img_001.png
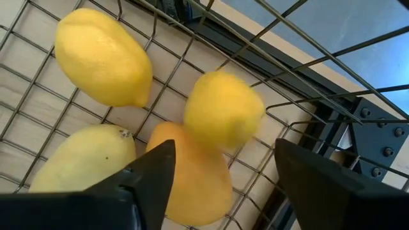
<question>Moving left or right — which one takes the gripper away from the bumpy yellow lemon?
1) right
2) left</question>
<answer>1</answer>
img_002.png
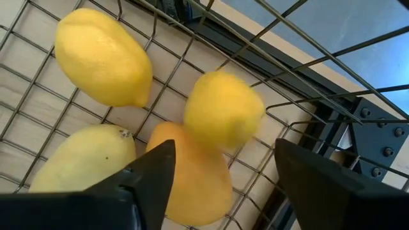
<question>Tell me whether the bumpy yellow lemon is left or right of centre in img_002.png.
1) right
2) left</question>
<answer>2</answer>
